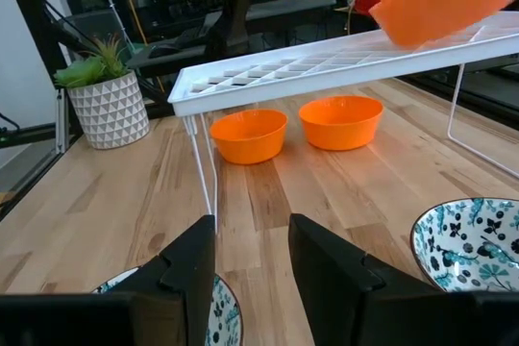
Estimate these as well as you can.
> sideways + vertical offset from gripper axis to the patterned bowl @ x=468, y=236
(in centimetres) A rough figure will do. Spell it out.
right seventeen centimetres / down seven centimetres
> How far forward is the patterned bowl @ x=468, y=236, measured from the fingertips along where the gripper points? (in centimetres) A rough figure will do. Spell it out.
eleven centimetres
